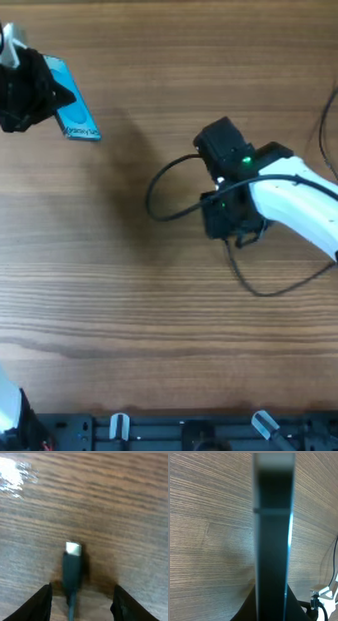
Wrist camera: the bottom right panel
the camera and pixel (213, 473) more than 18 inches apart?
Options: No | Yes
No

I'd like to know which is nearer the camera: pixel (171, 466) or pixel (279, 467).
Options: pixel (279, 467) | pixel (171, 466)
pixel (279, 467)

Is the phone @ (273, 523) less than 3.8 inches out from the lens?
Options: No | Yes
Yes

